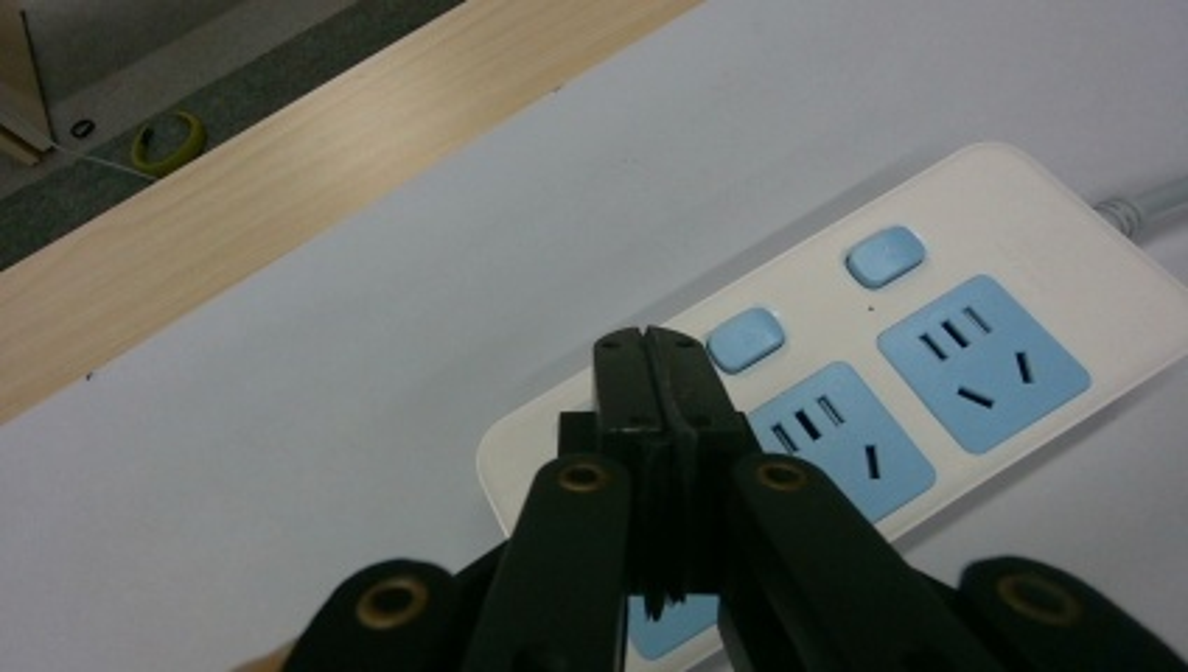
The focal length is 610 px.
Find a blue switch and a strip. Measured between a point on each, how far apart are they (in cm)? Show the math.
Blue switch: pixel (746, 340), depth ≈ 14.9 cm
Strip: pixel (1066, 264), depth ≈ 14.6 cm
Gap in the image plane ≈ 7.9 cm
Depth gap = 14.9 − 14.6 = 0.3 cm
Distance = √(gap in the image plane² + depth gap²) = √(7.9² + 0.3²) = 7.9 cm
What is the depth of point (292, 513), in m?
0.184
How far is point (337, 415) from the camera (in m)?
0.194
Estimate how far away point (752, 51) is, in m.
0.226
